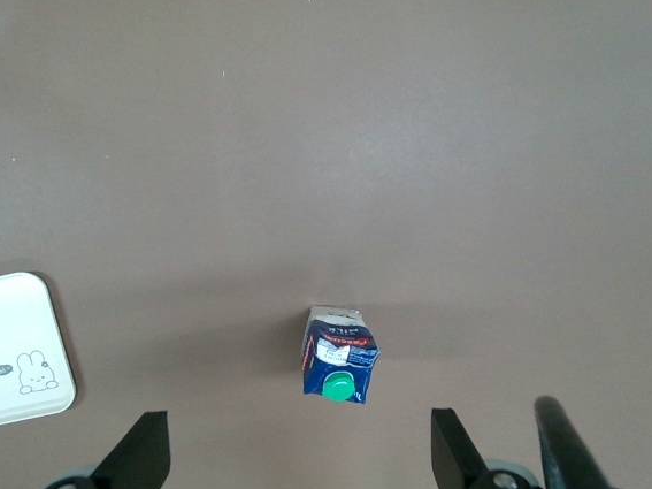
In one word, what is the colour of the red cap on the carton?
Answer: Green
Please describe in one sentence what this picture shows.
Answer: A small carton and part of a white object bearing a cartoon animal rest on a plain greyish surface, with dark gripper parts visible along the bottom edge.
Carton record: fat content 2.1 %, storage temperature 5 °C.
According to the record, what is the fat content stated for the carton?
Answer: 2.1 %
How distant is the surface at (64, 66) from the milk located at (339, 357), in centimetres? Return JSON.
Answer: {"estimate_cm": 55.4}
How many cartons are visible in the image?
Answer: One carton
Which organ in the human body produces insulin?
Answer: The pancreas
